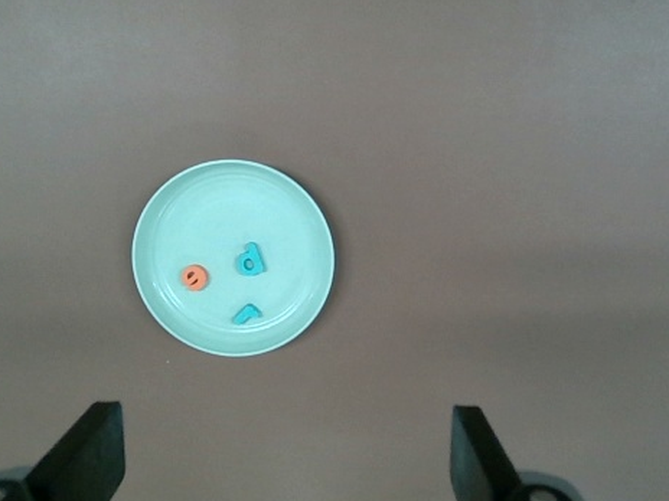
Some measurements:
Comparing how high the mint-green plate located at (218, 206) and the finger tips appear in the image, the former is higher.
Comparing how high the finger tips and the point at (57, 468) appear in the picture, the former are higher.
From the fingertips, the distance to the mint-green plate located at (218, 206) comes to 413 millimetres.
